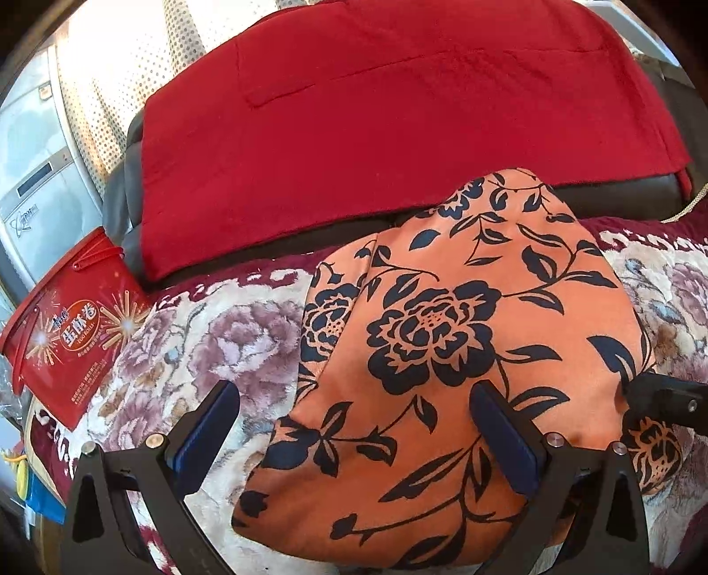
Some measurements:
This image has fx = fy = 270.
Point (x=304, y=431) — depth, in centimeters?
From the viewpoint of this photo, point (x=304, y=431) is 12.7cm away.
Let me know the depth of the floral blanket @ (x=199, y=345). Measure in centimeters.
Along the camera's viewing axis, the floral blanket @ (x=199, y=345) is 26.3cm out.
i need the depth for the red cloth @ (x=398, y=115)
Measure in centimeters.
Seen from the camera, the red cloth @ (x=398, y=115) lies at a depth of 32.2cm.
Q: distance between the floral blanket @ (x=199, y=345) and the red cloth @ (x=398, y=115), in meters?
distance from the floral blanket @ (x=199, y=345) to the red cloth @ (x=398, y=115) is roughly 0.403m
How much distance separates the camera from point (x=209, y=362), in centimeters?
The range from the camera to point (x=209, y=362) is 24.1cm.
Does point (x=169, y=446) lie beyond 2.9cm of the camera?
Yes.
